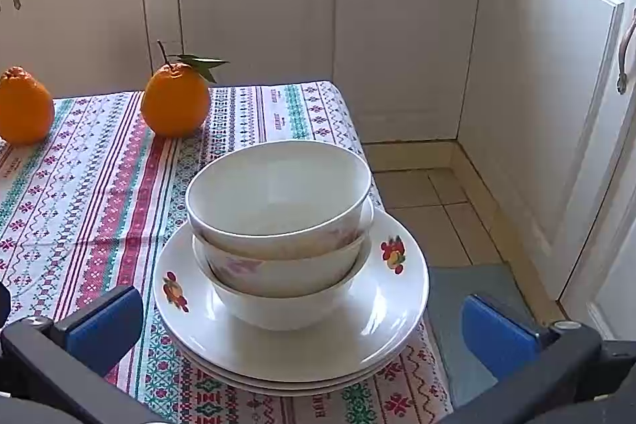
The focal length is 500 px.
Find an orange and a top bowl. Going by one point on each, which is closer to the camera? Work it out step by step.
Orange: at (23, 107), depth: about 48.7 cm
Top bowl: at (289, 197), depth: about 30.9 cm
Compare the depths: 30.9 < 48.7
Closer to the camera: top bowl
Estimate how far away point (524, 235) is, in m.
1.007
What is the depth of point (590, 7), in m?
0.696
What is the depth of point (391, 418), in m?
0.269
